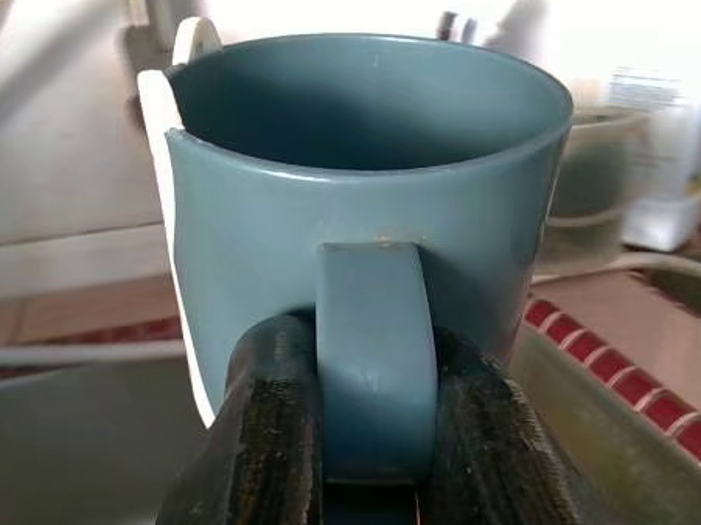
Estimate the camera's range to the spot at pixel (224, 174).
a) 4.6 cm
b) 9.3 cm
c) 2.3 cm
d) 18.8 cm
b) 9.3 cm
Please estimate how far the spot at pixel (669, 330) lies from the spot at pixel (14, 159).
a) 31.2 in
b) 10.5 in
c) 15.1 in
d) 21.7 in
c) 15.1 in
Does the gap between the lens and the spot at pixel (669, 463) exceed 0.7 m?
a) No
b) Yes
a) No
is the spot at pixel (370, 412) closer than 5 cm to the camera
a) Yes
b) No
b) No
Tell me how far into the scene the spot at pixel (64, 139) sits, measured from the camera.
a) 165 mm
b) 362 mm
b) 362 mm
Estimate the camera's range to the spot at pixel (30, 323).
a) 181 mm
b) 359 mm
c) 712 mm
b) 359 mm
